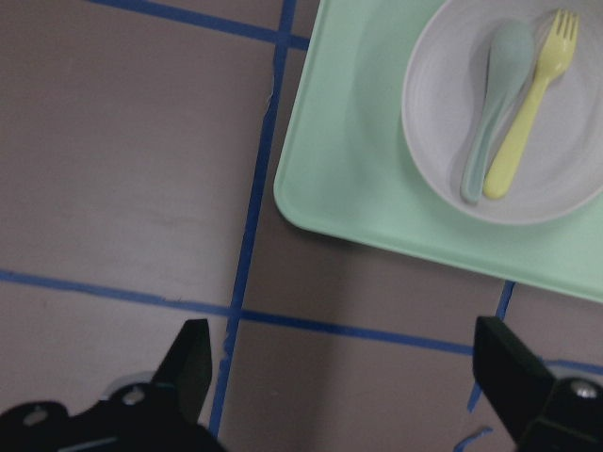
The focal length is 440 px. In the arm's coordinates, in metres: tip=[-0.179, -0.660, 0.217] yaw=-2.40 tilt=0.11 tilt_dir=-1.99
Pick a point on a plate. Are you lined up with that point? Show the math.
Plate: at (560, 173)
Where the gripper would land: (302, 229)
Error right in the image ≈ 0.221 m
Error up in the image ≈ 0.044 m
Image right, in the arm's axes = (cos(yaw), sin(yaw)) = (cos(-2.40), sin(-2.40)) = (-0.737, -0.675)
Image up, in the arm's axes = (-sin(yaw), cos(yaw)) = (0.675, -0.737)
Move = error right * image right + error up * image up = 0.221 * (-0.737, -0.675) + 0.044 * (0.675, -0.737) = (-0.133, -0.182) m
Target = tip + move = (-0.179, -0.660) + (-0.133, -0.182) = (-0.312, -0.842) m
Length of the move = sqrt((-0.133)^2 + (-0.182)^2) = 0.225 m
Lined up (within 0.02 m)? 0.225 >= 0.02, so no
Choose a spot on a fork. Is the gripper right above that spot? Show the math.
Fork: at (556, 56)
Where the gripper would land: (302, 229)
Error right in the image ≈ 0.196 m
Error up in the image ≈ 0.136 m
Image right, in the arm's axes = (cos(yaw), sin(yaw)) = (cos(-2.40), sin(-2.40)) = (-0.737, -0.675)
Image up, in the arm's axes = (-sin(yaw), cos(yaw)) = (0.675, -0.737)
Move = error right * image right + error up * image up = 0.196 * (-0.737, -0.675) + 0.136 * (0.675, -0.737) = (-0.053, -0.233) m
Target = tip + move = (-0.179, -0.660) + (-0.053, -0.233) = (-0.232, -0.893) m
Length of the move = sqrt((-0.053)^2 + (-0.233)^2) = 0.239 m
Lined up (within 0.02 m)? 0.239 >= 0.02, so no
